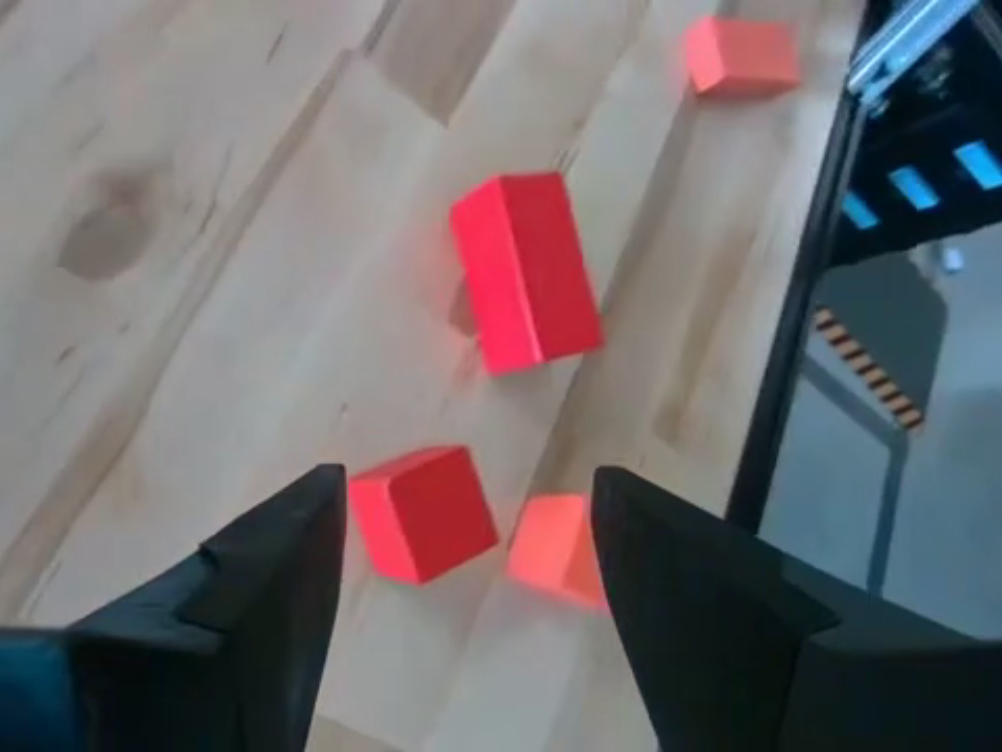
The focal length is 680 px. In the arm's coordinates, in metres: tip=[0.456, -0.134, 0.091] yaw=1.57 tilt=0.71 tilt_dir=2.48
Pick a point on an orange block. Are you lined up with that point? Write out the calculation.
Orange block: pixel (742, 59)
Spot straight below the gripper: (292, 506)
Error right in the image ≈ 0.197 m
Error up in the image ≈ 0.201 m
Image right, in the arm's axes = (cos(yaw), sin(yaw)) = (cos(1.57), sin(1.57)) = (0.001, 1.000)
Image up, in the arm's axes = (-sin(yaw), cos(yaw)) = (-1.000, 0.001)
Move = error right × image right + error up × image up = 0.197 × (0.001, 1.000) + 0.201 × (-1.000, 0.001) = (-0.201, 0.197) m
New position = tip + move = (0.456, -0.134) + (-0.201, 0.197) = (0.255, 0.063) m
Distance to move = √((-0.201)² + 0.197²) = 0.281 m
Lined up (within 0.02 m)? 0.281 ≥ 0.02, so no
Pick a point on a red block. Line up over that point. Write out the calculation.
Red block: pixel (533, 301)
Spot straight below the gripper: (292, 506)
Error right in the image ≈ 0.066 m
Error up in the image ≈ 0.063 m
Image right, in the arm's axes = (cos(yaw), sin(yaw)) = (cos(1.57), sin(1.57)) = (0.001, 1.000)
Image up, in the arm's axes = (-sin(yaw), cos(yaw)) = (-1.000, 0.001)
Move = error right × image right + error up × image up = 0.066 × (0.001, 1.000) + 0.063 × (-1.000, 0.001) = (-0.063, 0.066) m
New position = tip + move = (0.456, -0.134) + (-0.063, 0.066) = (0.393, -0.068) m
Distance to move = √((-0.063)² + 0.066²) = 0.091 m
Lined up already (within 0.02 m)? 0.091 ≥ 0.02, so no
